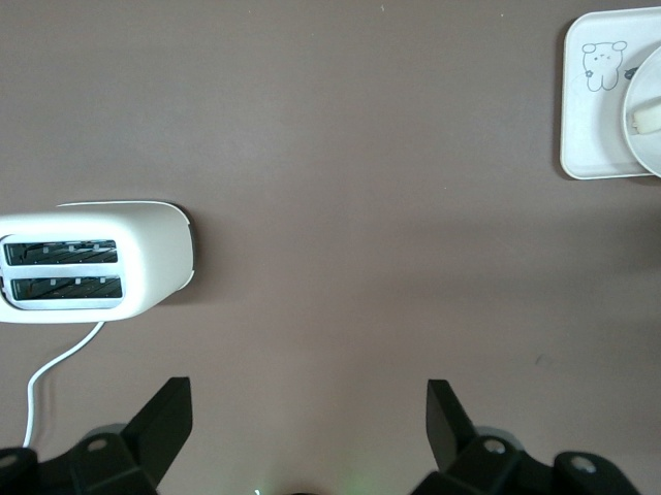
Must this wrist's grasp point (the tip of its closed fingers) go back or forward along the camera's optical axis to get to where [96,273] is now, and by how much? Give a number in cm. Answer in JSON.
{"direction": "forward", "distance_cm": 30.1}

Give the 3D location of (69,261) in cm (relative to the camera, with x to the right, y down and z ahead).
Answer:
(-32.3, 1.2, 48.5)

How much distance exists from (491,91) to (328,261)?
13.21 inches

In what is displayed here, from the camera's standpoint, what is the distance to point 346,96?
1.845 feet

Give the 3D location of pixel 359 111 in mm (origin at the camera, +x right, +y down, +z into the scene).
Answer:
(37, -199, 566)

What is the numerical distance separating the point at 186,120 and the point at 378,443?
1.945 ft

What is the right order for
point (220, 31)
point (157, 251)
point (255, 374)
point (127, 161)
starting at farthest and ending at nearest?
point (255, 374)
point (127, 161)
point (220, 31)
point (157, 251)

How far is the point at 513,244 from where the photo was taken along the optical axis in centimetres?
60.1

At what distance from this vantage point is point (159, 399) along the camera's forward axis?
0.429 feet

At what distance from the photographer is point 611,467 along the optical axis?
3.78 inches

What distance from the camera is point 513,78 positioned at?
0.556m

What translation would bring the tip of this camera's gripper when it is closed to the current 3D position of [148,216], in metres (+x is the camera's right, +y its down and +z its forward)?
(-0.224, -0.108, 0.339)

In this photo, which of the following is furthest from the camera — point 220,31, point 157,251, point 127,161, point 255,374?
point 255,374

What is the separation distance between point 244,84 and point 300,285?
0.302 metres

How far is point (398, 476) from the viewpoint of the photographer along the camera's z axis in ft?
2.224

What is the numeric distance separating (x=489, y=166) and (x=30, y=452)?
59.2 centimetres

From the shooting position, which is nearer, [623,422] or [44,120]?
[44,120]

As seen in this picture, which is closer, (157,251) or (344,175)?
(157,251)

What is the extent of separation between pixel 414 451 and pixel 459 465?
0.646m

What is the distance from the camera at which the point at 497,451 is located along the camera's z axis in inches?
4.00

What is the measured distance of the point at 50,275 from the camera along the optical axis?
47.2cm

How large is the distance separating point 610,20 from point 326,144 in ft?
1.372

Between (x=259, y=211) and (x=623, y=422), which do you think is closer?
(x=259, y=211)

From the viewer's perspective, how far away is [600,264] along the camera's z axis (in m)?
0.604

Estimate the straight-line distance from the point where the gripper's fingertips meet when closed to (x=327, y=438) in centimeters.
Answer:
56.0

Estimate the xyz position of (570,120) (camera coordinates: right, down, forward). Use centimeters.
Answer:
(33.5, -18.7, 56.1)

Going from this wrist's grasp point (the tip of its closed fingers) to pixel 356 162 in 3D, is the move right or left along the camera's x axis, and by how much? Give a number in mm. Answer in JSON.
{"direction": "right", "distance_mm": 44}
